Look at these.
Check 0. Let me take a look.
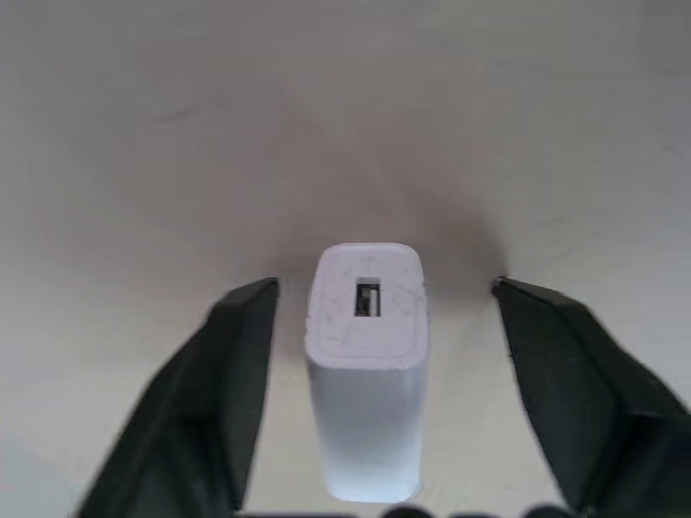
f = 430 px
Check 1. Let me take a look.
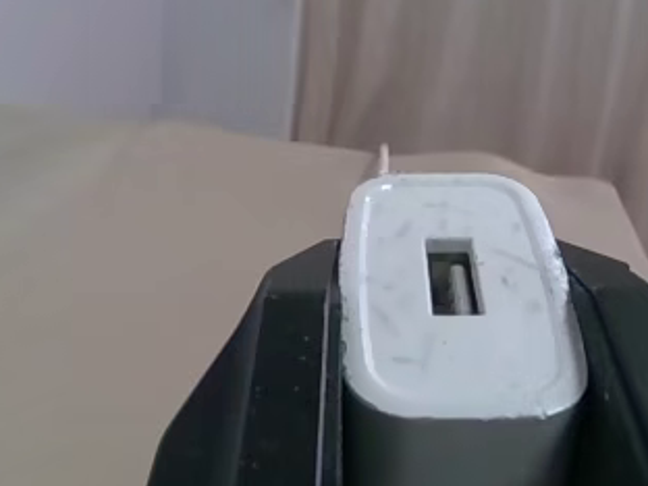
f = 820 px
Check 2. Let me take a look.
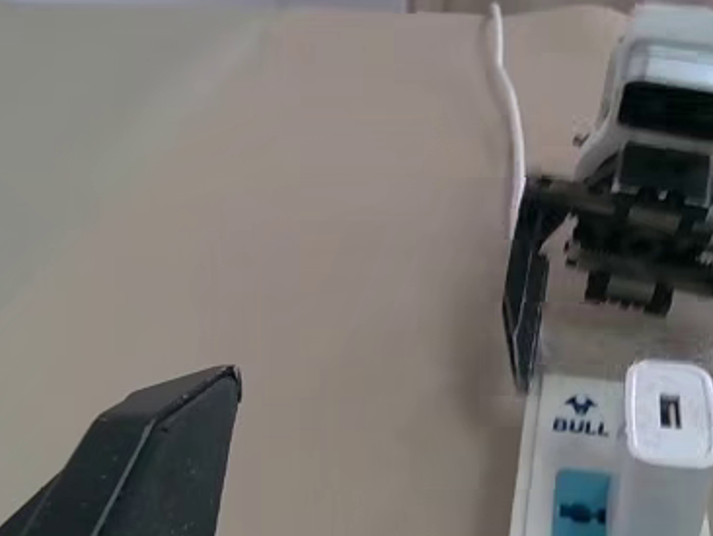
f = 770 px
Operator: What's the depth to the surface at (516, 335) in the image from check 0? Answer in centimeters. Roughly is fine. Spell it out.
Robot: Ten centimetres.
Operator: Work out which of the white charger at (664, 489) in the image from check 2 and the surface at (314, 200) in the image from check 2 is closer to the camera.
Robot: The white charger at (664, 489) in the image from check 2.
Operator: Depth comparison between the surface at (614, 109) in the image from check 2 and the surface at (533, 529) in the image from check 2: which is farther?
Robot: The surface at (614, 109) in the image from check 2.
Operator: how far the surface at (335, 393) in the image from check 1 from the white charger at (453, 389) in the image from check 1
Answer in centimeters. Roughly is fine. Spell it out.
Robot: One centimetre.
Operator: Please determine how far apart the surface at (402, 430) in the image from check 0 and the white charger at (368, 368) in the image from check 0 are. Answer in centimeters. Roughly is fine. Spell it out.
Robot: Two centimetres.
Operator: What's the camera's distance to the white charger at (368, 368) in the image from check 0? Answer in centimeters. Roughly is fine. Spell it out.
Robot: Eight centimetres.
